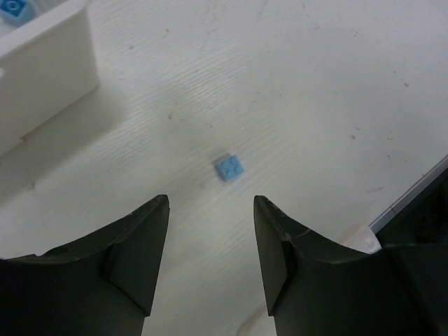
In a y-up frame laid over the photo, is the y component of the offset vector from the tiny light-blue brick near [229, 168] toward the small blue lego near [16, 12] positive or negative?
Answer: positive
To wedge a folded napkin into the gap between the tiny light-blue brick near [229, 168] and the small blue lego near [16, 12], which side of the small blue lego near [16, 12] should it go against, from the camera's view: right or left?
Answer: right
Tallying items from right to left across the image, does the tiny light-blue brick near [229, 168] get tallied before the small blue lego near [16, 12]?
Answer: yes
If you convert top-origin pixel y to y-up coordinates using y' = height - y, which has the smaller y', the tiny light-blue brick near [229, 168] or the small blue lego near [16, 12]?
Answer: the tiny light-blue brick
